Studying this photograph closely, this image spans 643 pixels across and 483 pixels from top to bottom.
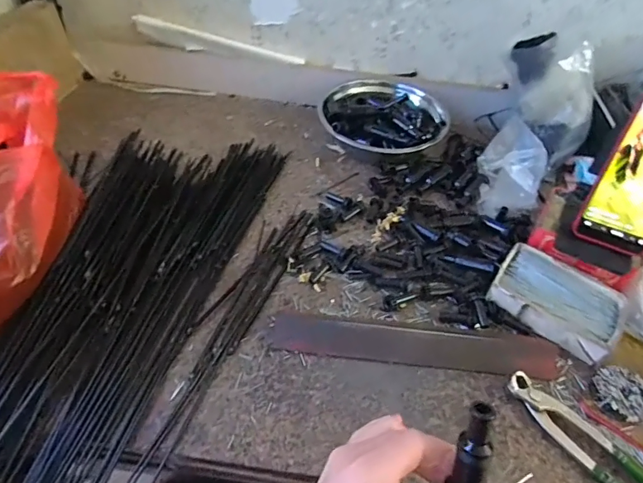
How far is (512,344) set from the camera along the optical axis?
44.8 cm

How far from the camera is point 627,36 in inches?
27.41

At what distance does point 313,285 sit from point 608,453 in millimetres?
322

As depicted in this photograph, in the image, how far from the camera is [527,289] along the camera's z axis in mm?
472

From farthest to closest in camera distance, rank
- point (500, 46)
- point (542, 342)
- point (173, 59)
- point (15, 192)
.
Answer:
point (173, 59)
point (500, 46)
point (542, 342)
point (15, 192)

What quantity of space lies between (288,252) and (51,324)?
25.7 cm

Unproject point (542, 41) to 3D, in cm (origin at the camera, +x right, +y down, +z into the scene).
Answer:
(29.7, -26.8, 56.6)

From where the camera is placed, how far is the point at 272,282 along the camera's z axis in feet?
1.607

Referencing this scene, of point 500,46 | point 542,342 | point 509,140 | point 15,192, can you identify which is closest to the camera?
point 15,192

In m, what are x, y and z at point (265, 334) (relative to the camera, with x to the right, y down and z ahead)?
(-0.059, 0.097, 0.443)

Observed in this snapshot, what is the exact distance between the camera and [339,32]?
0.729 metres

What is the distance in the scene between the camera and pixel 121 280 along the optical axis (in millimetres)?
455

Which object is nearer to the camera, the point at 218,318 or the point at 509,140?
the point at 218,318

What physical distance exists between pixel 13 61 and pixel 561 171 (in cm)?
85.7

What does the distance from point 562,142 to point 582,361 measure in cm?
36.5

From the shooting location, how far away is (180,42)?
29.61 inches

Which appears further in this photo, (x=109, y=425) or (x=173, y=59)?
(x=173, y=59)

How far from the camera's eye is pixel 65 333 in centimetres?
41.1

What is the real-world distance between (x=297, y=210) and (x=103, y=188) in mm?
248

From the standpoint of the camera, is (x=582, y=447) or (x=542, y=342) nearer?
(x=582, y=447)

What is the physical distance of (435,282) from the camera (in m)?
0.500

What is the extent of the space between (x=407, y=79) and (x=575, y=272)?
17.76 inches

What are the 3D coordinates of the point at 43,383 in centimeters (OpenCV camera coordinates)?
(-25.1, 12.8, 38.1)
